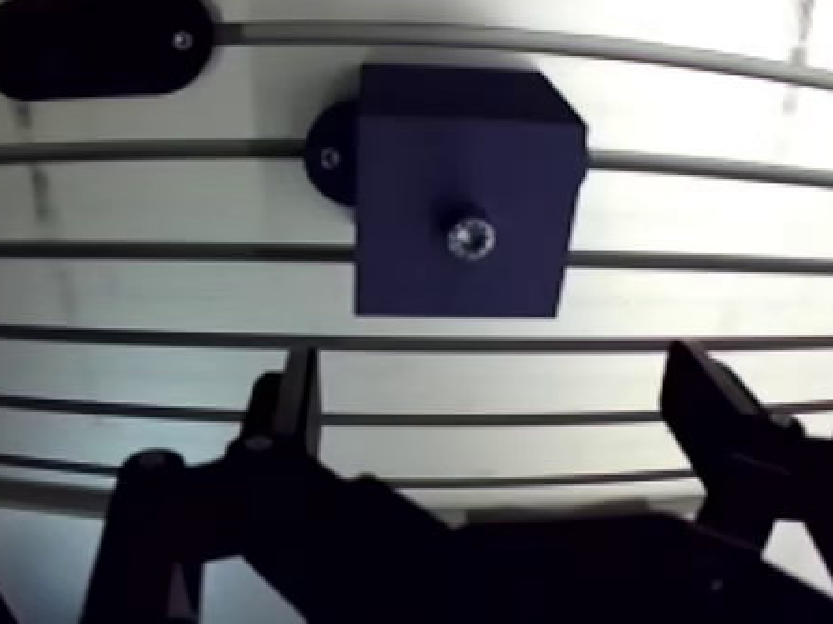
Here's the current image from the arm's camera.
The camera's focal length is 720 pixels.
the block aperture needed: 0.076m
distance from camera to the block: 0.229m
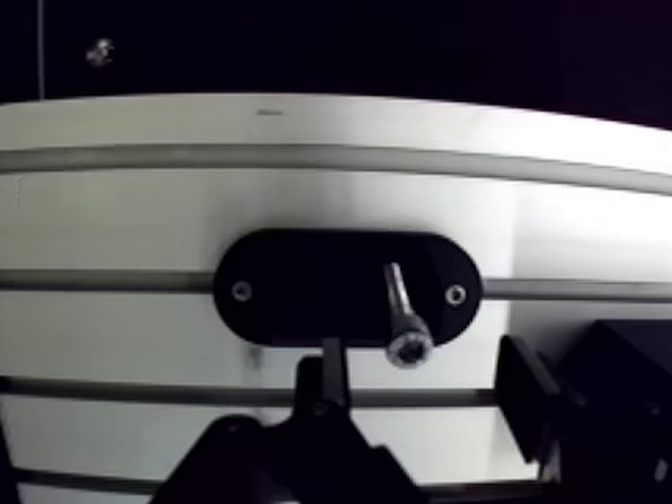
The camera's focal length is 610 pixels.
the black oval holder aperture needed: 0.043m
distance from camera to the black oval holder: 0.227m
